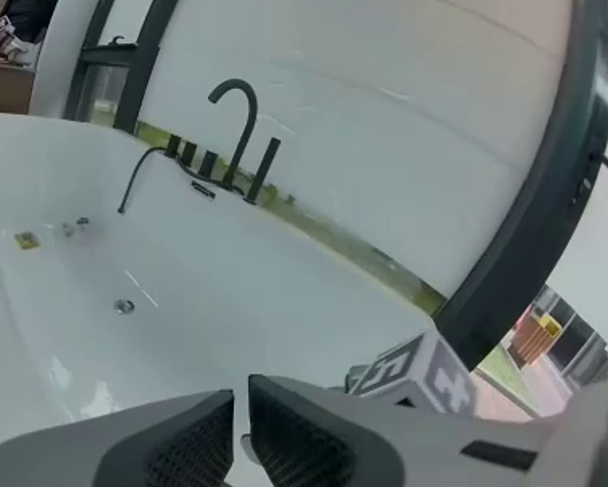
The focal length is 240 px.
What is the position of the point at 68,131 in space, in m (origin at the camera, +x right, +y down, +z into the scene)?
(-0.961, -0.524, 0.688)

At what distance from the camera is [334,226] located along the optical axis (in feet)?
2.653

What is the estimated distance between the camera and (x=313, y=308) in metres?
0.601

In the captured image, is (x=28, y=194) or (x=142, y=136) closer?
(x=28, y=194)

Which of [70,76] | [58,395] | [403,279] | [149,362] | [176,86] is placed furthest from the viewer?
[70,76]

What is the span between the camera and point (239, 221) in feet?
2.195

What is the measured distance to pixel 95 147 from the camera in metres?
0.782

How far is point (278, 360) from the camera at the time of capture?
631mm

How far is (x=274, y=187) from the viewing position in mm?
861

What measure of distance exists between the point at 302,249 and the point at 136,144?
805mm

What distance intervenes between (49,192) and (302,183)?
103.5cm

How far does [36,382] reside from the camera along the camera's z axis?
0.276 metres

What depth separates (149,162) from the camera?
78.0 centimetres

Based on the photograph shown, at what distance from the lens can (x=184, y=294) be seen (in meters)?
0.691

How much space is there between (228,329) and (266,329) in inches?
4.82

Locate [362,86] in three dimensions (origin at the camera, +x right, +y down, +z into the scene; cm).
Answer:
(20.6, -50.3, 74.2)

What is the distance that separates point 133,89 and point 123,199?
2.600ft

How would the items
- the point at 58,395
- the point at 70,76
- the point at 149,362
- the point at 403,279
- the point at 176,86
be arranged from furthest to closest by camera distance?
the point at 70,76 > the point at 176,86 > the point at 403,279 > the point at 149,362 > the point at 58,395

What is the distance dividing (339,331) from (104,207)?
1.002 metres

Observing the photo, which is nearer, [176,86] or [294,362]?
[294,362]

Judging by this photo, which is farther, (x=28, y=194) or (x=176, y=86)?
(x=176, y=86)

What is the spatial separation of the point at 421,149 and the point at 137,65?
1465mm

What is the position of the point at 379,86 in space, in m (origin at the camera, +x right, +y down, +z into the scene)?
(0.258, -0.493, 0.725)
